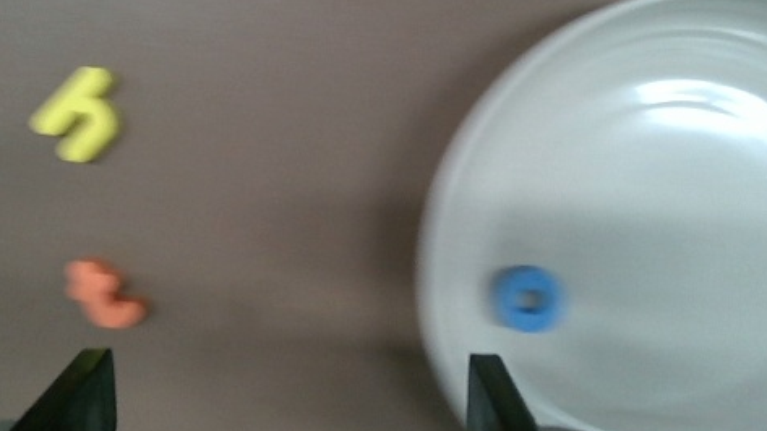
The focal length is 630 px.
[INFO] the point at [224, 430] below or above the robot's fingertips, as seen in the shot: below
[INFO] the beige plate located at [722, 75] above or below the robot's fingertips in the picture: above
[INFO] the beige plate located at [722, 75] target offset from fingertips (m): right 0.153; up 0.076; forward 0.074
